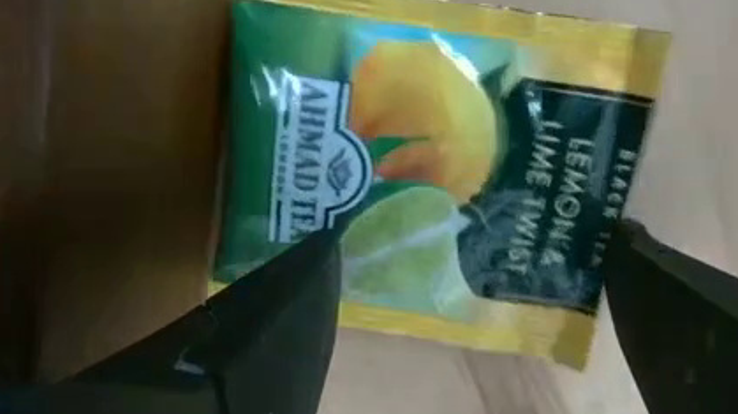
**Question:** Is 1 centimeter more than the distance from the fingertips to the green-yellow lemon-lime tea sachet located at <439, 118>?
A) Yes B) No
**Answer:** B

